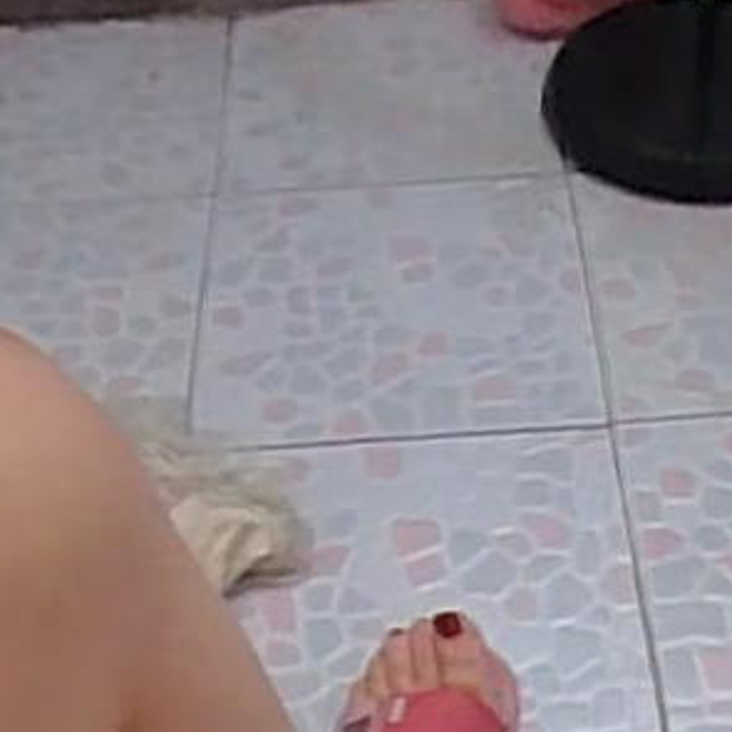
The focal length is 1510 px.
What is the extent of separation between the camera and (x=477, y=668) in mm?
795

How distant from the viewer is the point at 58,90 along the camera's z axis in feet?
4.019

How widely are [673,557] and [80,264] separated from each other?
0.475 m

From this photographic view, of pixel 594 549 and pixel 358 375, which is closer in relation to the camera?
pixel 594 549

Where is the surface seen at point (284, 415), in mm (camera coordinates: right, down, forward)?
(-53, 33, 1018)

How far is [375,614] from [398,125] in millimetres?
456

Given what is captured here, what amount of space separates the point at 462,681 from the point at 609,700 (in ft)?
0.349

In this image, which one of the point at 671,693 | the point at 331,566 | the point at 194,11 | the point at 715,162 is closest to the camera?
the point at 671,693

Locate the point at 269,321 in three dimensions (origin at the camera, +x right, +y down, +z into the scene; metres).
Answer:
(-0.066, -0.031, 1.063)

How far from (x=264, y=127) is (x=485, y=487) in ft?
1.242

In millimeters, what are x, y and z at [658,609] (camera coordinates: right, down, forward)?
(175, 146, 887)

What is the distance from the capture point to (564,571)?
914mm

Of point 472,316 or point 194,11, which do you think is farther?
point 194,11

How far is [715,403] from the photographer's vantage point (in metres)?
1.002

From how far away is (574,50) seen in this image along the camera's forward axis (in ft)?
4.082

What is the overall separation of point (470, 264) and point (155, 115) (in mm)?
281

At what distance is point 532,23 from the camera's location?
1.247 metres

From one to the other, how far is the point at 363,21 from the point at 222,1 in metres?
0.126

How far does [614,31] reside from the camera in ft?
4.102

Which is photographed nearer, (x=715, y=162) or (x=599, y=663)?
(x=599, y=663)

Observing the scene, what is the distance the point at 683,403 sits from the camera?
1010 millimetres

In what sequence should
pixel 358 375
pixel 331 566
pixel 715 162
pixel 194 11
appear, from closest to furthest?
pixel 331 566 → pixel 358 375 → pixel 715 162 → pixel 194 11

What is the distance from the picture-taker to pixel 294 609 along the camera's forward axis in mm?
918
